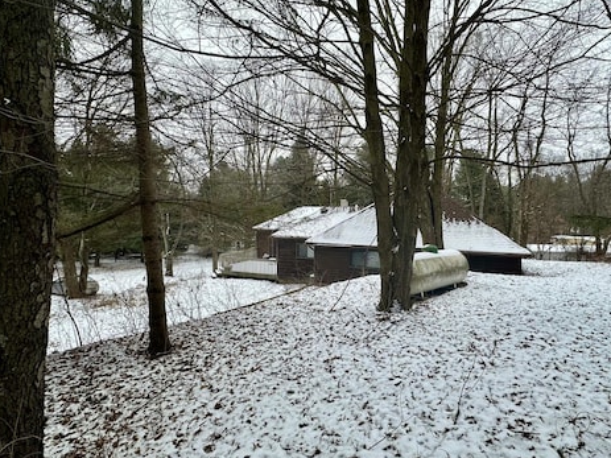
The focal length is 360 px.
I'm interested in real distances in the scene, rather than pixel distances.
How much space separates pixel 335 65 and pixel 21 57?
364 centimetres

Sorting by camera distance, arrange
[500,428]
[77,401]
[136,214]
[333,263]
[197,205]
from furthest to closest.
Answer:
[333,263]
[136,214]
[197,205]
[77,401]
[500,428]

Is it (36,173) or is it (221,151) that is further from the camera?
(221,151)

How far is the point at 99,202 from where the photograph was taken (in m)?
5.48

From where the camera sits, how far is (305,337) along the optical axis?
5391 millimetres

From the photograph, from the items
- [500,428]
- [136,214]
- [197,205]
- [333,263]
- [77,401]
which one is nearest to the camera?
[500,428]

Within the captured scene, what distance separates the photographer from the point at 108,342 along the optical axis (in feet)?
21.1

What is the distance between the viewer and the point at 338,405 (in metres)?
3.37

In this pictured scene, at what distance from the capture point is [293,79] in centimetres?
543

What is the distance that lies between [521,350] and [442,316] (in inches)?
71.9

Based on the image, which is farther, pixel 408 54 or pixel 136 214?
pixel 136 214

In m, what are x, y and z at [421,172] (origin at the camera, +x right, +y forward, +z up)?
(2.02, 5.94, 0.98)

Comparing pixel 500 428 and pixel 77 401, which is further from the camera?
pixel 77 401

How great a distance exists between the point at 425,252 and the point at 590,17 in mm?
5159

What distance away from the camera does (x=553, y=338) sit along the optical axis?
14.2 ft

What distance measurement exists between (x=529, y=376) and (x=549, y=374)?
22 centimetres

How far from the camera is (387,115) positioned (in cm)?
658

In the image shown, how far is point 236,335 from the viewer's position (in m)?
5.81

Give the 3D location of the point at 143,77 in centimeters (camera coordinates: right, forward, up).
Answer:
(-216, 514, 207)

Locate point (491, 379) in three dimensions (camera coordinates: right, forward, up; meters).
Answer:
(1.91, 3.45, -1.53)

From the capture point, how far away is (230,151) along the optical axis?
17.3 feet

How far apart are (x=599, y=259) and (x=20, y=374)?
2173 cm

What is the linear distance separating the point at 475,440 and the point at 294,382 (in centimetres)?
197
